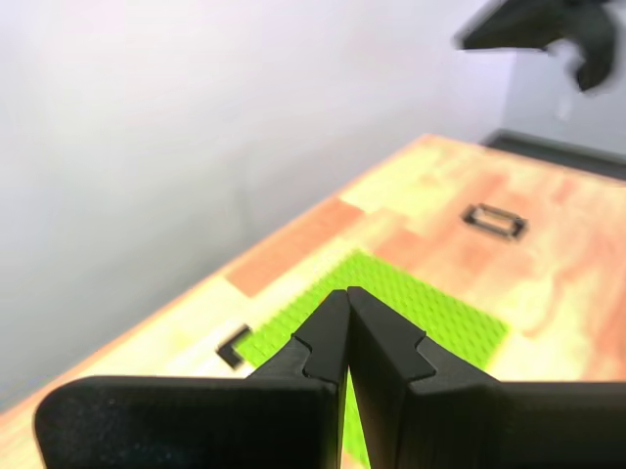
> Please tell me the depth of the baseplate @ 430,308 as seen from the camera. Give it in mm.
The depth at the baseplate @ 430,308 is 516 mm.
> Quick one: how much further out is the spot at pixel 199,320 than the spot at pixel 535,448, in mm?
The range offset of the spot at pixel 199,320 beyond the spot at pixel 535,448 is 505 mm.
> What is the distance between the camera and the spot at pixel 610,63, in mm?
The camera sees the spot at pixel 610,63 at a depth of 302 mm.
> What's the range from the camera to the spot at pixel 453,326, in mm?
The spot at pixel 453,326 has a depth from the camera of 488 mm.
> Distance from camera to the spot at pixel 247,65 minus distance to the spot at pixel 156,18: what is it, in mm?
Subtracting the depth of the spot at pixel 156,18 from that of the spot at pixel 247,65 gives 218 mm.
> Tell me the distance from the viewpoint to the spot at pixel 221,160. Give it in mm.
The estimated depth of the spot at pixel 221,160 from the camera is 1160 mm.
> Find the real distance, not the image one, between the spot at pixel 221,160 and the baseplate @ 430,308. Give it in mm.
As the crow flies, the spot at pixel 221,160 to the baseplate @ 430,308 is 837 mm.
